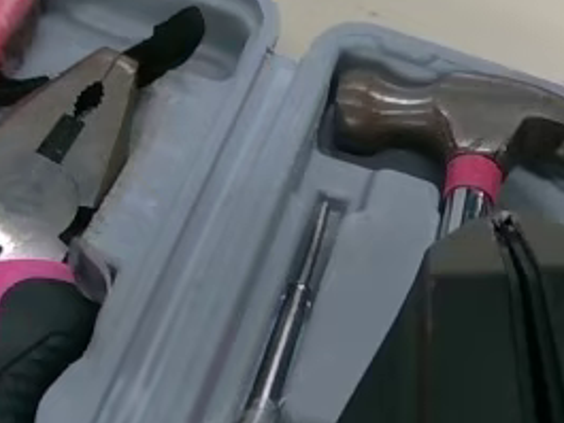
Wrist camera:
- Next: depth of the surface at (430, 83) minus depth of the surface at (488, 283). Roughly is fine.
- About 13cm.
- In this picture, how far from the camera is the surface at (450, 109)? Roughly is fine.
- About 20cm.
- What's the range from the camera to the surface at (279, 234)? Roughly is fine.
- About 17cm.
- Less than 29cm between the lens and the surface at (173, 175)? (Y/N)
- Y.
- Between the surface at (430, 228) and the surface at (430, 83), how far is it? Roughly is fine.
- About 4cm.
